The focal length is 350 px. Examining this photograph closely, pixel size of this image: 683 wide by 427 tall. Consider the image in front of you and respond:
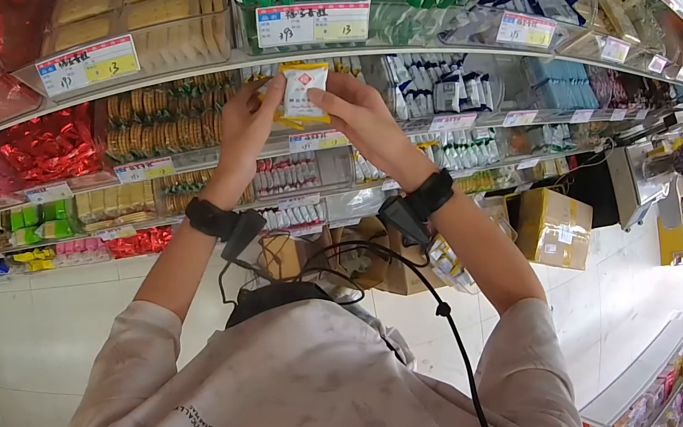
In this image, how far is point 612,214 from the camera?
4.271 ft

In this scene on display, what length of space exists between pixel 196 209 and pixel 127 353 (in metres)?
0.185

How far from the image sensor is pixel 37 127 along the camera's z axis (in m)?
0.426

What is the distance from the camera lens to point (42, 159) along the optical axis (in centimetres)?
46.9

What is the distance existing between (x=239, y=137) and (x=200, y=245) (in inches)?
5.52

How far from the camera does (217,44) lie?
1.037 ft

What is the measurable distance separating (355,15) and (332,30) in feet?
0.087

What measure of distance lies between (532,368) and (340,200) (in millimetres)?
926

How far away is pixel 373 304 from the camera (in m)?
1.562

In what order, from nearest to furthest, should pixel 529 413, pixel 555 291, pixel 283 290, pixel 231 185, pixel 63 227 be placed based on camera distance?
1. pixel 529 413
2. pixel 231 185
3. pixel 283 290
4. pixel 63 227
5. pixel 555 291

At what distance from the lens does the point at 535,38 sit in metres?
0.353

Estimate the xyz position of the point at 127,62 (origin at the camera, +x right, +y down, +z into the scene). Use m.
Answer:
(-0.187, -0.135, 0.241)

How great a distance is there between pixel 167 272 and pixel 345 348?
0.276m

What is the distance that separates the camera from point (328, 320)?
0.524 m

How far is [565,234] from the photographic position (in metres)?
1.262

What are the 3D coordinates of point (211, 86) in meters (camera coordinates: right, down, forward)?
(-0.239, -0.236, 0.577)

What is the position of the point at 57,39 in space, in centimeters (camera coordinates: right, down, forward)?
(-30.1, -18.7, 24.0)

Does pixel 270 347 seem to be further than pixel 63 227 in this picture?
No

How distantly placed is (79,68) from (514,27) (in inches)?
18.58

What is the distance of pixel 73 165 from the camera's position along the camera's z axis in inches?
19.07

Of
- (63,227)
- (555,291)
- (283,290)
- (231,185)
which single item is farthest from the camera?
(555,291)

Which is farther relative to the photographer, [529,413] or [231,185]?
[231,185]
